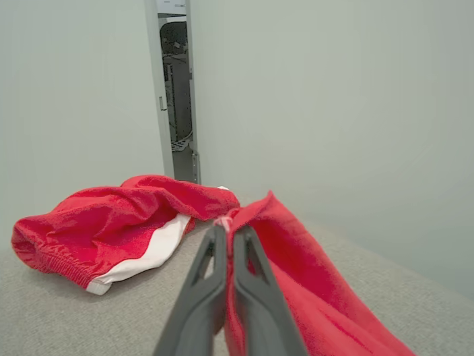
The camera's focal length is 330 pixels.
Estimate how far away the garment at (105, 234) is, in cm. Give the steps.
True size ≈ 21.9 cm
Endpoints: (35, 269), (206, 186)
Size in the image = √((206 − 35)² + (269 − 186)²) = 190 px
Distance = focal length × true size ÷ size in the image = 330 × 21.9 ÷ 190 = 38.0 cm
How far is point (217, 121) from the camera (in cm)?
103.0
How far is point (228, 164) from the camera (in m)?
1.048
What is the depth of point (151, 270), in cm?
37.6
